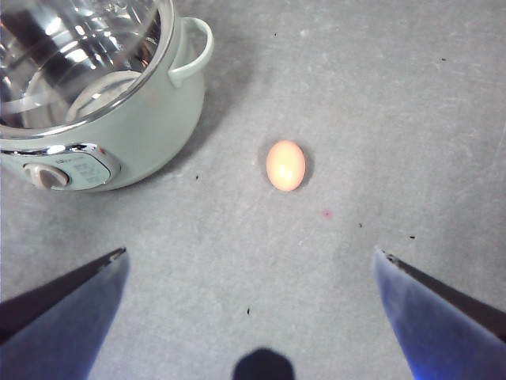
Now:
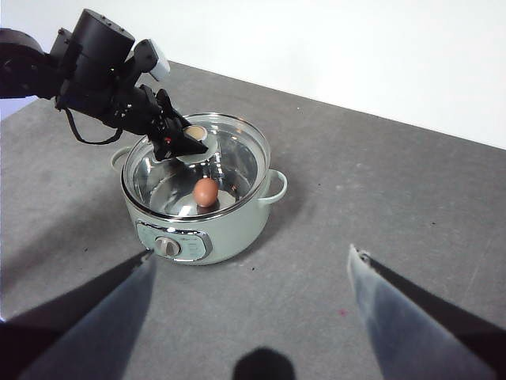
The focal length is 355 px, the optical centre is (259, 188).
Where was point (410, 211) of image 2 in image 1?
[410, 48]
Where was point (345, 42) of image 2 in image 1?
out of view
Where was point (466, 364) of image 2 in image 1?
on the gripper
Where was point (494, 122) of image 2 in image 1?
out of view
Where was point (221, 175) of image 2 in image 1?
[119, 47]
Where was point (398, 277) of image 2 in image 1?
on the gripper
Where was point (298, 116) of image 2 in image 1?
out of view
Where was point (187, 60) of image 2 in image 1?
out of view
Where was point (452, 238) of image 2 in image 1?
[472, 76]
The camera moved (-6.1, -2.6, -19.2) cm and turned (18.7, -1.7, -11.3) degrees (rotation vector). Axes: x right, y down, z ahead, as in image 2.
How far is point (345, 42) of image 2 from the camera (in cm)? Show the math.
Match in image 1: out of view, so can't triangulate
Estimated depth ≈ 80.6 cm
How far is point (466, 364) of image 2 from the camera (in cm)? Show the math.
Match in image 1: it moves with the camera, so can't triangulate
Estimated depth ≈ 7.3 cm
